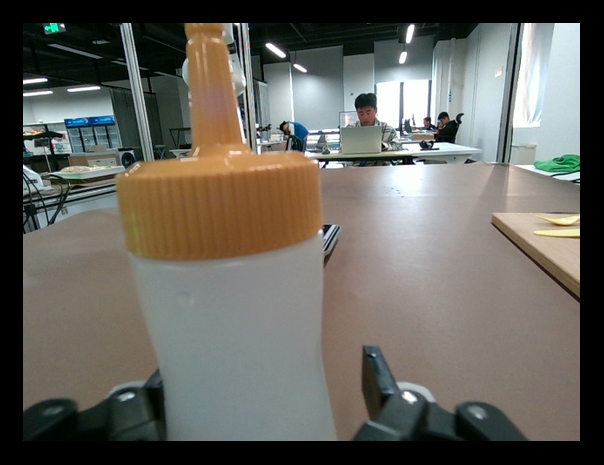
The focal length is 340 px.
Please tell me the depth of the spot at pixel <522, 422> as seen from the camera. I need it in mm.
194 mm
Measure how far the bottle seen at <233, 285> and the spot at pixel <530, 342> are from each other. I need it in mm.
280 mm
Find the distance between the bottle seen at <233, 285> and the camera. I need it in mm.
81 mm
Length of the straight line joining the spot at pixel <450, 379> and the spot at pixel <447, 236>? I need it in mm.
339 mm
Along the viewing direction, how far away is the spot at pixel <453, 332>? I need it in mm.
283 mm
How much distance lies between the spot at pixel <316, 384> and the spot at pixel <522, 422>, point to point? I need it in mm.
164 mm
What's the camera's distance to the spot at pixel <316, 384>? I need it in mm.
105 mm
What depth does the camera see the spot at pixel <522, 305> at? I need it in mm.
320 mm
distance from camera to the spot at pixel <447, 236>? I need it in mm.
531 mm
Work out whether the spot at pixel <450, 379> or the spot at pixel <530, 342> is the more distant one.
the spot at pixel <530, 342>
